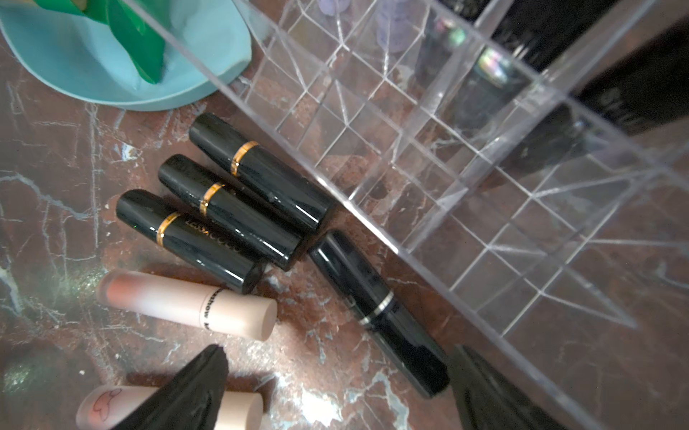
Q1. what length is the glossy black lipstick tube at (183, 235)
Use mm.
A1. 81

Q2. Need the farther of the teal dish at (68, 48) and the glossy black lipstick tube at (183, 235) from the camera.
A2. teal dish

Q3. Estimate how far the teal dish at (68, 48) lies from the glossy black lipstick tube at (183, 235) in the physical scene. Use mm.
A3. 136

